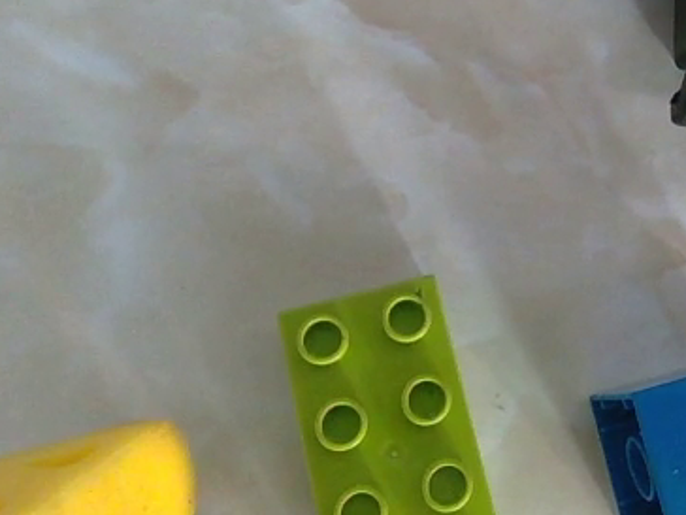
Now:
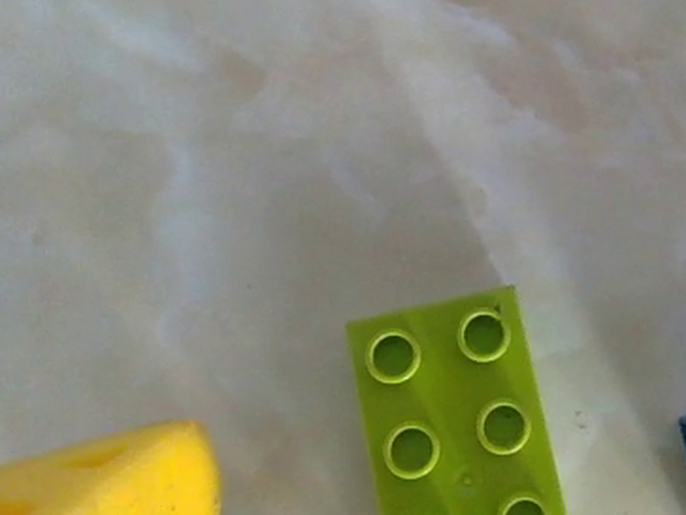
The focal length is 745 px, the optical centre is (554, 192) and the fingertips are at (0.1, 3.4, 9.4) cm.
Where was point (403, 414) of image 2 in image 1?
[333, 392]
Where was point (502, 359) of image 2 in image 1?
[423, 339]
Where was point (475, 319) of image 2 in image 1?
[399, 304]
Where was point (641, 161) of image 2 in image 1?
[549, 166]
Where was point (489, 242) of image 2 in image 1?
[410, 241]
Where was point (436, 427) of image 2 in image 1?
[363, 403]
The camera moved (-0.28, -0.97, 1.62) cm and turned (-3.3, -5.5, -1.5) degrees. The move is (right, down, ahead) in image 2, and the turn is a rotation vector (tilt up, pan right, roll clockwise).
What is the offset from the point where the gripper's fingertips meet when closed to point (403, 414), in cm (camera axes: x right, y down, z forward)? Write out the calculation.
In image 1: (333, 392)
Lens distortion: small
Corrected for the turn = (333, 392) rotated by (3.3, 5.5, 1.5) degrees = (407, 338)
Parallax in y = 338 - 414 = -76 px
Pixels from centre = 338 - 192 = 146 px
Depth = (focal length * move down - pixels from centre * move ahead) / parallax = (745 * (-0.97) - 146 * 1.62) / (-76) = (-722.65 - 236.52) / (-76) = -959.17 / (-76) = 12.6 cm
Right of the camera = (x - centre x) * depth / focal length = (403 - 554) * 12.6 / 745 = -2.6 cm
Down from the camera = (y - centre y) * depth / focal length = (414 - 192) * 12.6 / 745 = 3.8 cm
Offset = (right, down, depth) - fingertips = (-2.6, 3.8, 12.6) - (0.1, 3.4, 9.4) = (-2.7, 0.4, 3.2) cm
Would closing now pinch that exact spot? no
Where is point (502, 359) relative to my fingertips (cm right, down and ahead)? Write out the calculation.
In image 1: (423, 339)
Lens distortion: small
Corrected for the turn = (423, 339) rotated by (3.3, 5.5, 1.5) degrees = (493, 291)
Parallax in y = 291 - 359 = -68 px
Pixels from centre = 291 - 192 = 99 px
Depth = (focal length * move down - pixels from centre * move ahead) / parallax = (745 * (-0.97) - 99 * 1.62) / (-68) = (-722.65 - 160.38) / (-68) = -883.03 / (-68) = 13.0 cm
Right of the camera = (x - centre x) * depth / focal length = (502 - 554) * 13.0 / 745 = -0.9 cm
Down from the camera = (y - centre y) * depth / focal length = (359 - 192) * 13.0 / 745 = 2.9 cm
Offset = (right, down, depth) - fingertips = (-0.9, 2.9, 13.0) - (0.1, 3.4, 9.4) = (-1.0, -0.5, 3.6) cm
Would closing now pinch that exact spot? no
